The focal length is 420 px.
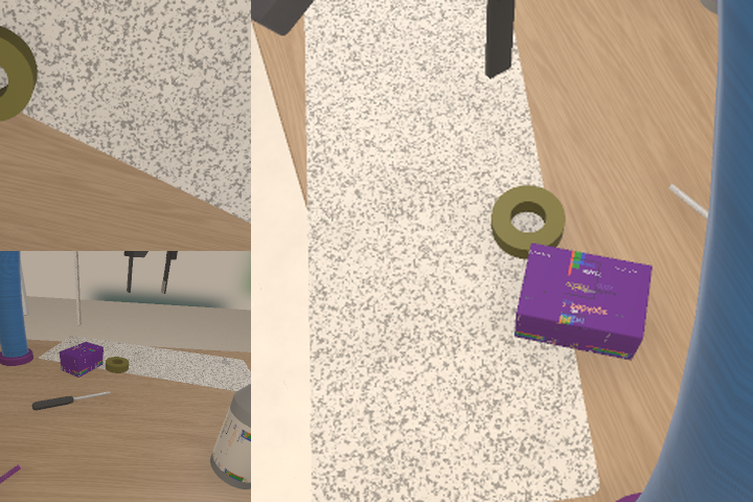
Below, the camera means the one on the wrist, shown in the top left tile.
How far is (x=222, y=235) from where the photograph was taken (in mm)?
389

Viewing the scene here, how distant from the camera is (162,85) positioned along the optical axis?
31.0 cm

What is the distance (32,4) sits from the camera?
27.7 centimetres

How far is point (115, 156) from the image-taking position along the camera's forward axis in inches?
13.40
